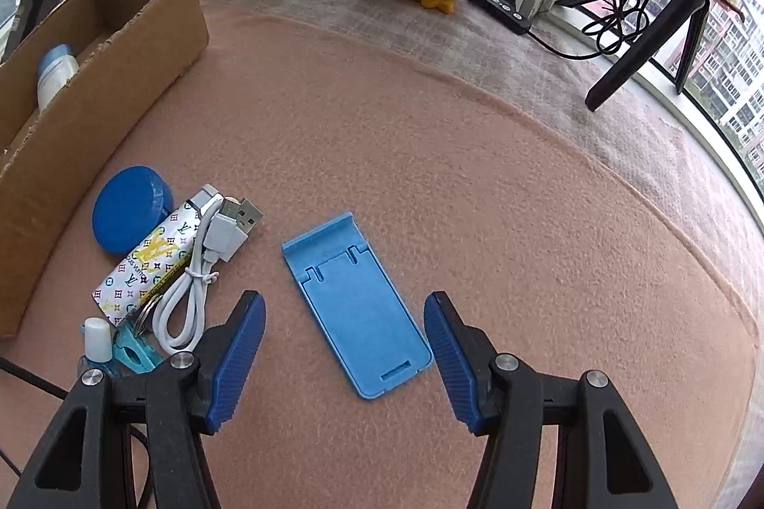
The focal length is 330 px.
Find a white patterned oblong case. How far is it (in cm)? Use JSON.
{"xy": [152, 263], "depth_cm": 12.5}
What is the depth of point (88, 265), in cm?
14.0
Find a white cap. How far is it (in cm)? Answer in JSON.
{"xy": [97, 343], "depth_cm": 10.3}
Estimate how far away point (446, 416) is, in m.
0.118
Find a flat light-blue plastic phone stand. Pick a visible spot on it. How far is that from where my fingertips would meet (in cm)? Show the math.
Where the fingertips would meet: pixel (346, 302), depth ≈ 12.9 cm
Flat light-blue plastic phone stand: pixel (358, 311), depth ≈ 13.3 cm
Forward = object depth − fingertip depth = 13.3 − 12.9 = 0.4 cm
Right of the fingertips ≈ 0.5 cm
Down from the fingertips ≈ 0.5 cm
Straight-line distance = √(forward² + right² + down²) = √(0.4² + 0.5² + 0.5²) = 0.8 cm
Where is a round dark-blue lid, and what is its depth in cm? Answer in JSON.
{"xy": [131, 211], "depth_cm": 14.0}
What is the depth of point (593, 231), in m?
0.155
